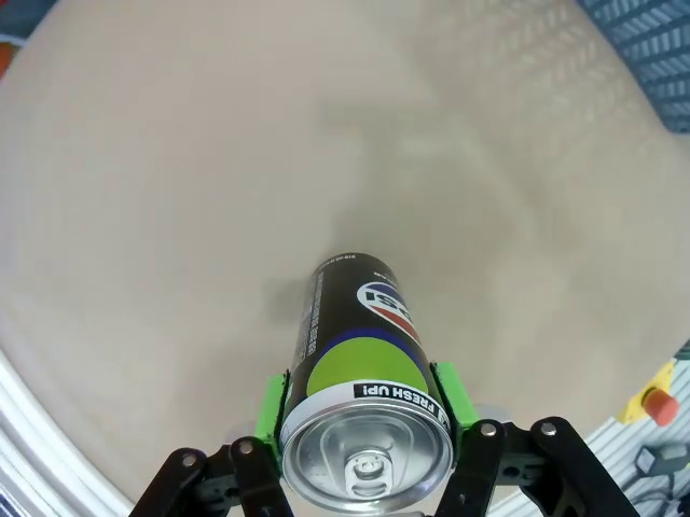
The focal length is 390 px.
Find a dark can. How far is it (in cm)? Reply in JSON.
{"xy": [364, 431], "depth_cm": 10.8}
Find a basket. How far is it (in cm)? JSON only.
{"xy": [648, 31], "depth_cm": 16.3}
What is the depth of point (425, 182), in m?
0.239
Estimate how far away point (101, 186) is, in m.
0.240
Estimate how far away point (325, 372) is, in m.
0.119
